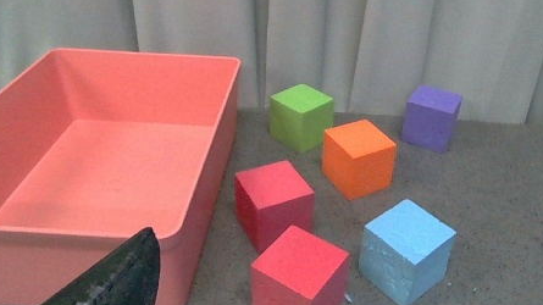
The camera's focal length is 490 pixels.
With col = int(2 * x / width), which index would the purple foam cube @ (432, 107) get, column 0 or column 1?

column 1

To put the purple foam cube @ (432, 107) on the opposite side of the red foam cube @ (275, 199) in the camera's view, should it be moved left or right?

left

Which statement about distance from the camera is false: the block @ (299, 273) is nearer or the purple foam cube @ (432, 107) is nearer?

the purple foam cube is nearer

A scanner reads this picture one horizontal line at a time, beginning with the bottom line. Which of the block @ (299, 273) or the purple foam cube @ (432, 107) does it reach first?

the block

